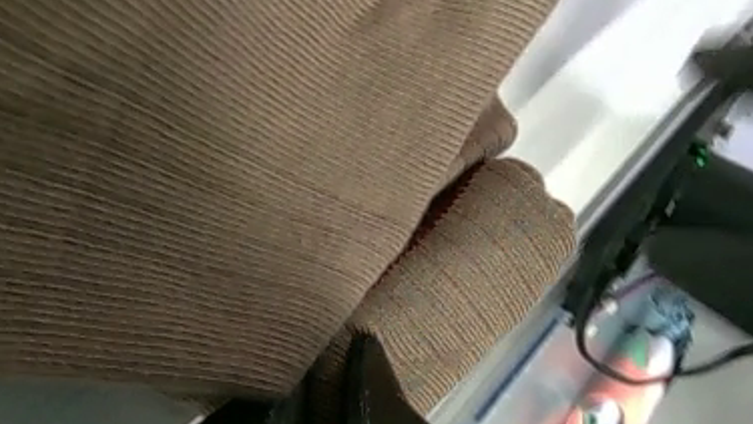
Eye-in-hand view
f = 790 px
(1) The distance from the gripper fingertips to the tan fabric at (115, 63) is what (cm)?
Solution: 8.1
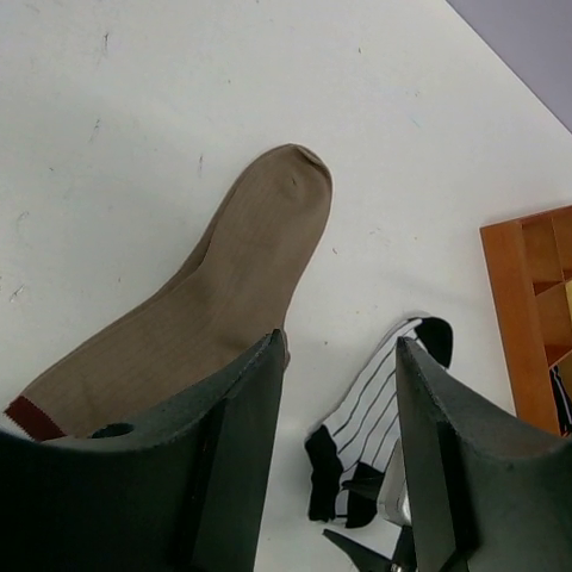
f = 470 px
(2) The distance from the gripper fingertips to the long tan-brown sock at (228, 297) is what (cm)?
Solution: 17.8
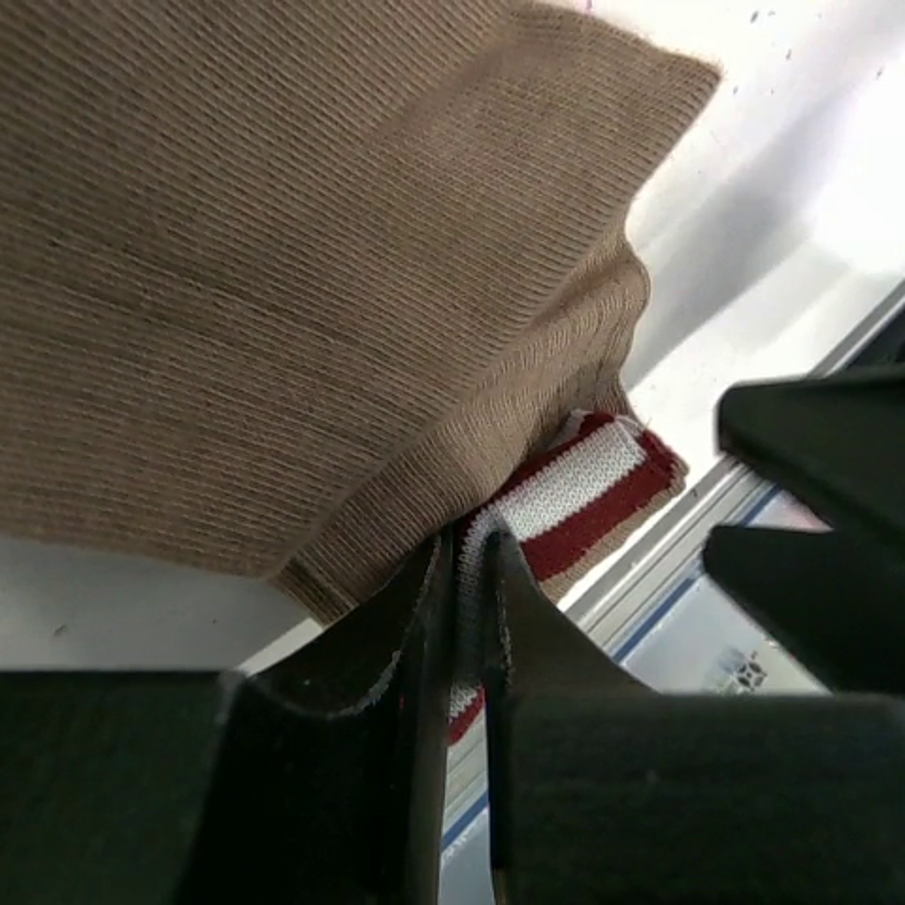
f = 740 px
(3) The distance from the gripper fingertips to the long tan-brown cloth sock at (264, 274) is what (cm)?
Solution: 8.0
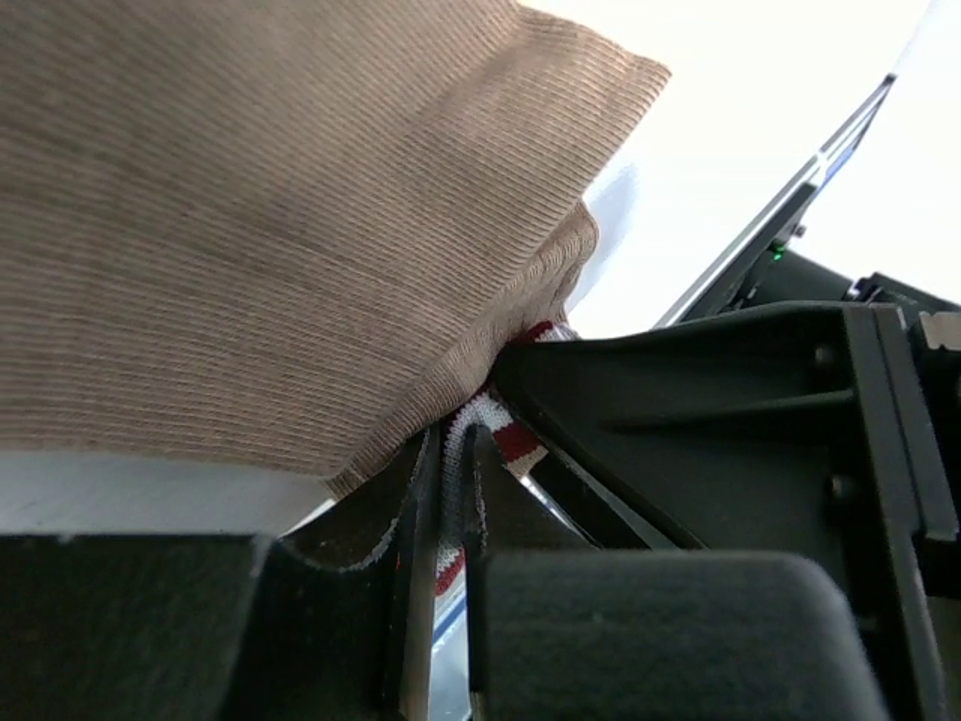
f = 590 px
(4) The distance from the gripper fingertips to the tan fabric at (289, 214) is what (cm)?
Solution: 8.0
